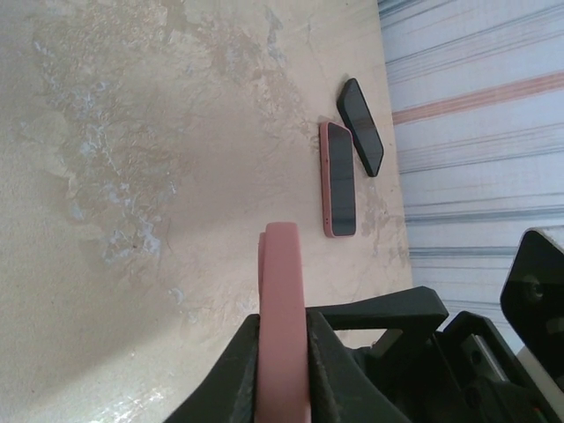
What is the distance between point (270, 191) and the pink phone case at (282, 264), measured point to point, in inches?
Straight line: 10.1 inches.
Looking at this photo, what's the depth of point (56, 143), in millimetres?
It's roughly 193 millimetres from the lens.
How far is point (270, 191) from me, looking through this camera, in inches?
Roughly 13.7 inches.
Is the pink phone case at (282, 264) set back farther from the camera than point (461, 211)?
no
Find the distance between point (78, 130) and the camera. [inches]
Looks like 8.0 inches.
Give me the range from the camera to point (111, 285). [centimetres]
It's roughly 21.2 centimetres from the lens.
